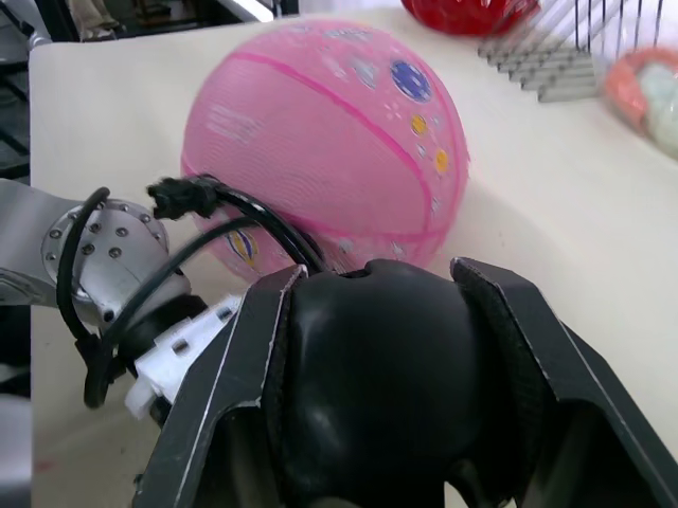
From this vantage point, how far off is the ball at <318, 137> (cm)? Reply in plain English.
In camera coordinates, the ball at <318, 137> has a depth of 20.0 centimeters.
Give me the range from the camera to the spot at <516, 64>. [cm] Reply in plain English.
The spot at <516, 64> lies at roughly 60.2 centimeters from the camera.
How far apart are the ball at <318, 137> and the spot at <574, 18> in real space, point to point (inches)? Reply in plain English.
In the real scene, the ball at <318, 137> and the spot at <574, 18> are separated by 28.4 inches, point to point.
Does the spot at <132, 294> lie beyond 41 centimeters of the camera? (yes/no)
no
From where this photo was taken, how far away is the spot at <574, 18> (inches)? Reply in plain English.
The camera sees the spot at <574, 18> at a depth of 27.2 inches.
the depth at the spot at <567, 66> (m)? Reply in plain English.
The camera is separated from the spot at <567, 66> by 0.601 meters.
